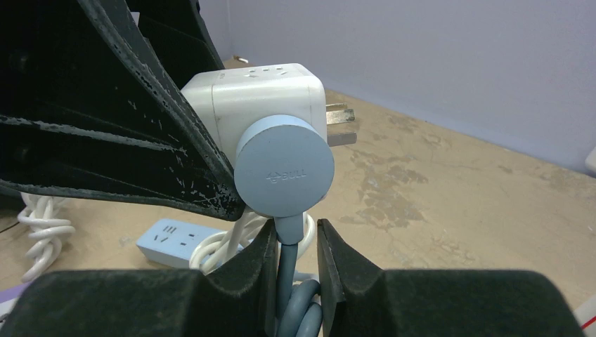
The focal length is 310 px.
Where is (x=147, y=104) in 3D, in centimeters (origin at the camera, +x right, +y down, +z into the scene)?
(-4.9, -2.1, 9.5)

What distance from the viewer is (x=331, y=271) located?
8.3 cm

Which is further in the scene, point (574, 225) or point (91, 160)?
point (574, 225)

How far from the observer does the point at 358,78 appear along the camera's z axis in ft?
2.28

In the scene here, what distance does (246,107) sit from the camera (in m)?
0.12

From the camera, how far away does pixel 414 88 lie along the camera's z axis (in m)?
0.64

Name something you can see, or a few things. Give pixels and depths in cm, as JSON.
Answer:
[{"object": "blue plug", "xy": [284, 166], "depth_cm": 11.0}]

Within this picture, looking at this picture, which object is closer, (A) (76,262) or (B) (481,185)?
(A) (76,262)

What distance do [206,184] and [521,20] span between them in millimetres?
592

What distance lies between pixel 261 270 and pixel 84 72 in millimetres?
77

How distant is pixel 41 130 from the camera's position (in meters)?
0.09

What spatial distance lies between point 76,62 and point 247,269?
0.08m

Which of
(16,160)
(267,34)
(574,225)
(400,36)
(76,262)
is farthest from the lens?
(267,34)

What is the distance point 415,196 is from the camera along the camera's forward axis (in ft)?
1.46

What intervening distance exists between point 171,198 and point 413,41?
0.61 metres

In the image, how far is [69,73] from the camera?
8.7 cm

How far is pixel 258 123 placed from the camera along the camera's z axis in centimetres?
11.4

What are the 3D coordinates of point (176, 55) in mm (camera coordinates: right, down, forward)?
(-65, -60, 155)
